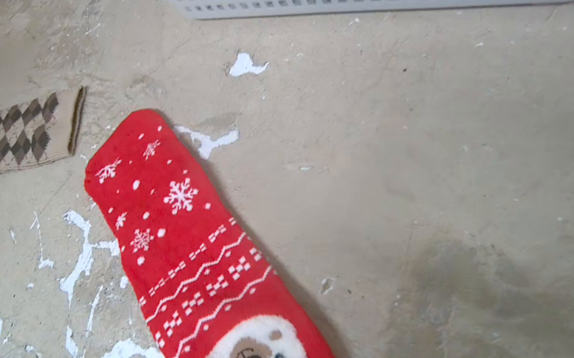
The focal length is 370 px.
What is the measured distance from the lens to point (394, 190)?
22.3 cm

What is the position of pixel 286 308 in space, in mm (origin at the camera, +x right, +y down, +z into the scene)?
(-2, 66, 198)

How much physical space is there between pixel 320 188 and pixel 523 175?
101 millimetres

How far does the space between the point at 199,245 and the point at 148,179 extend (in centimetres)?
6.6

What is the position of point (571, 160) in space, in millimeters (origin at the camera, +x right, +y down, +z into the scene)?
(136, -8, 210)

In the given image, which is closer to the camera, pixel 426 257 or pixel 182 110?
pixel 426 257

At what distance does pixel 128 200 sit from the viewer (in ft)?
0.834

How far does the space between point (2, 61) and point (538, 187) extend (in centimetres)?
51.4

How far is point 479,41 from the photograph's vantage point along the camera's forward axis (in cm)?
24.9

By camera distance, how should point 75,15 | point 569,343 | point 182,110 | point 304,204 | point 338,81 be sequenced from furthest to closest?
point 75,15 → point 182,110 → point 338,81 → point 304,204 → point 569,343

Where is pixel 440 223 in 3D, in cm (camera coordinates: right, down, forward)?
(7.8, 2.3, 21.0)

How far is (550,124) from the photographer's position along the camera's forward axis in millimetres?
220

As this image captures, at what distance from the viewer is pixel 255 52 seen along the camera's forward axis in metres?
0.292

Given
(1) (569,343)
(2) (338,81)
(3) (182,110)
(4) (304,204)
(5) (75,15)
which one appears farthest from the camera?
(5) (75,15)

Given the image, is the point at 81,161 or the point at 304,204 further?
the point at 81,161

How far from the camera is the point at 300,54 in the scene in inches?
11.03

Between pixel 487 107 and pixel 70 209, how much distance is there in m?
0.297

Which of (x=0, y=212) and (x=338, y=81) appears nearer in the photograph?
(x=338, y=81)

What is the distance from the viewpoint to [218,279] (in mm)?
215

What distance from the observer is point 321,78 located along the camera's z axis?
0.266m

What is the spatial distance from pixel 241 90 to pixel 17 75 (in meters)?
0.284

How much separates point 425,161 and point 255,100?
12.0 cm

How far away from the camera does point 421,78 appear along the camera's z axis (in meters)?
0.248
